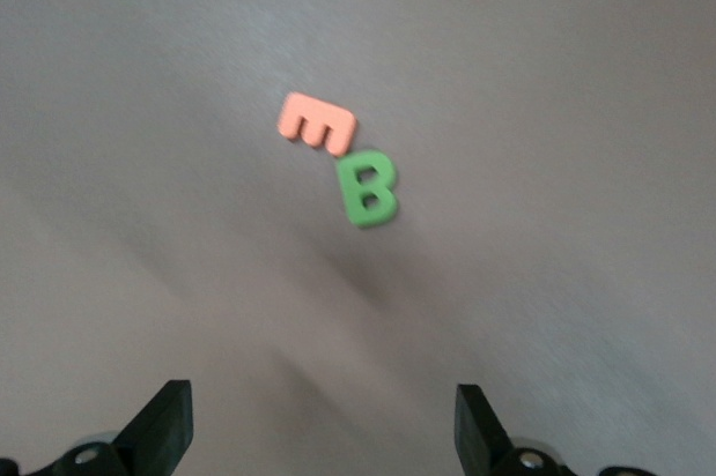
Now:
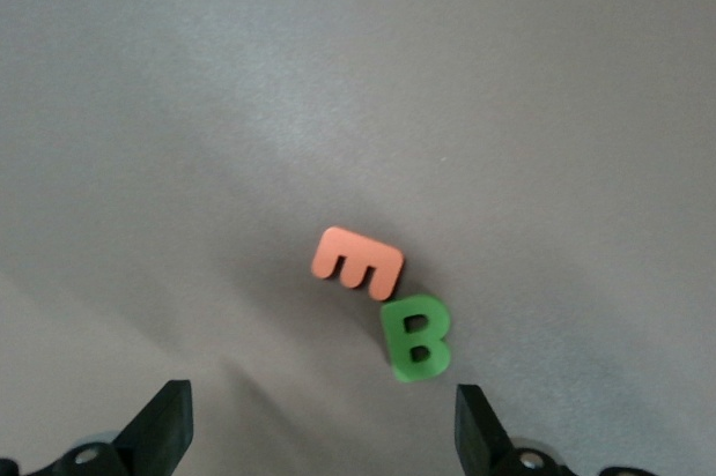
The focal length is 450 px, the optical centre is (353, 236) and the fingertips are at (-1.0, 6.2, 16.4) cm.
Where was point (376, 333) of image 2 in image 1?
[335, 188]
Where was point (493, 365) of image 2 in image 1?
[439, 219]
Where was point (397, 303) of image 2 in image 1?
[350, 157]
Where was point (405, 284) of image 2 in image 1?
[358, 144]
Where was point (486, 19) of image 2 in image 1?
out of view
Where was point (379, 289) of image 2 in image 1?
[335, 145]
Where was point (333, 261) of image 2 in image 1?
[296, 123]
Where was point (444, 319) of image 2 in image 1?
[389, 170]
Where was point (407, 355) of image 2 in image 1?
[359, 202]
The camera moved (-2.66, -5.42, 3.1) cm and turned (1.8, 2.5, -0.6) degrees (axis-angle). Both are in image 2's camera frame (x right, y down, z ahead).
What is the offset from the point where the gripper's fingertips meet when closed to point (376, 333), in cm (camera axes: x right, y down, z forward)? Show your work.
Match in image 1: (335, 188)
Lens distortion: small
Without the rotation = (335, 188) rotated by (-1.8, -2.5, 0.6) degrees = (316, 202)
Shift in y = 202 − 333 = -131 px
Pixels from centre = 202 − 236 = -34 px
Depth = (focal length × move down − pixels from centre × move ahead) / shift = (450 × (-5.42) − (-34) × 3.1) / (-131) = (-2439 − (-105.4)) / (-131) = -2333.6 / (-131) = 17.8 cm
Right of the camera = (x − centre x) × depth / focal length = (376 − 353) × 17.8 / 450 = 0.9 cm
Down from the camera = (y − centre y) × depth / focal length = (333 − 236) × 17.8 / 450 = 3.8 cm
Offset = (right, down, depth) − fingertips = (0.9, 3.8, 17.8) − (-1.0, 6.2, 16.4) = (1.9, -2.4, 1.4) cm
Would closing now pinch that exact spot? no
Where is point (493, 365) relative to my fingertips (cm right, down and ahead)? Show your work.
Match in image 1: (439, 219)
Lens distortion: small
Without the rotation = (439, 219) rotated by (-1.8, -2.5, 0.6) degrees = (419, 234)
Shift in y = 234 − 365 = -131 px
Pixels from centre = 234 − 236 = -2 px
Depth = (focal length × move down − pixels from centre × move ahead) / shift = (450 × (-5.42) − (-2) × 3.1) / (-131) = (-2439 − (-6.2)) / (-131) = -2432.8 / (-131) = 18.6 cm
Right of the camera = (x − centre x) × depth / focal length = (493 − 353) × 18.6 / 450 = 5.8 cm
Down from the camera = (y − centre y) × depth / focal length = (365 − 236) × 18.6 / 450 = 5.3 cm
Offset = (right, down, depth) − fingertips = (5.8, 5.3, 18.6) − (-1.0, 6.2, 16.4) = (6.8, -0.9, 2.2) cm
Would closing now pinch that exact spot? no
